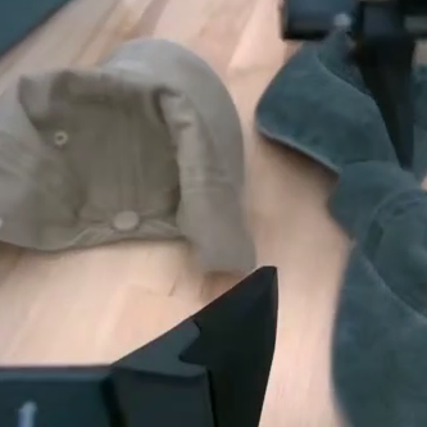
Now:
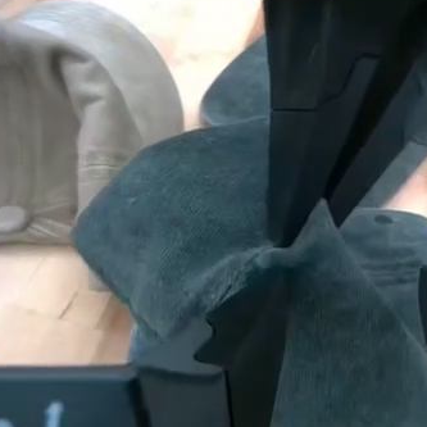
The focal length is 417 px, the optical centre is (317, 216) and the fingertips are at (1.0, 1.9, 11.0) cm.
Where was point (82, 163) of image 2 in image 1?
[183, 175]
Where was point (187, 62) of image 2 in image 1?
[238, 78]
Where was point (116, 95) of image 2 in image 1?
[200, 120]
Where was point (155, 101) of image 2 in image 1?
[221, 119]
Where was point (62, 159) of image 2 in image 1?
[156, 172]
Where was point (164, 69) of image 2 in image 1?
[223, 89]
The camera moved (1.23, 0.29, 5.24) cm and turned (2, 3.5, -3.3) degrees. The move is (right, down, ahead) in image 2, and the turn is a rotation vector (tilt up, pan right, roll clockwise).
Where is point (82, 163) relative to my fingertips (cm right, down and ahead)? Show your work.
Match in image 1: (183, 175)
Lens distortion: small
Corrected for the turn = (183, 175) rotated by (-2, -3.5, 3.3) degrees = (157, 180)
Disparity in x = 157 - 82 = 75 px
Pixels from centre = 157 - 317 = -160 px
Depth = (focal length * move right - pixels from centre * move ahead) / disparity = (417 * 1.23 - (-160) * 5.24) / 75 = (512.91 - (-838.4)) / 75 = 1351.31 / 75 = 18.0 cm
Right of the camera ~ -10.3 cm
Down from the camera ~ -2.3 cm
From the fingertips = (right, down, depth) - fingertips = (-10.3, -2.3, 18.0) - (1.0, 1.9, 11.0) = (-11.3, -4.2, 7.0) cm
Between the fingers? no
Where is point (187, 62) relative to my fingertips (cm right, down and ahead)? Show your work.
Match in image 1: (238, 78)
Lens distortion: small
Corrected for the turn = (238, 78) rotated by (-2, -3.5, 3.3) degrees = (220, 87)
Disparity in x = 220 - 187 = 33 px
Pixels from centre = 220 - 317 = -97 px
Depth = (focal length * move right - pixels from centre * move ahead) / disparity = (417 * 1.23 - (-97) * 5.24) / 33 = (512.91 - (-508.28)) / 33 = 1021.19 / 33 = 30.9 cm
Right of the camera = (x - centre x) * depth / focal length = (187 - 317) * 30.9 / 417 = -9.6 cm
Down from the camera = (y - centre y) * depth / focal length = (62 - 216) * 30.9 / 417 = -11.4 cm
From the fingertips = (right, down, depth) - fingertips = (-9.6, -11.4, 30.9) - (1.0, 1.9, 11.0) = (-10.6, -13.3, 19.9) cm
Between the fingers? no
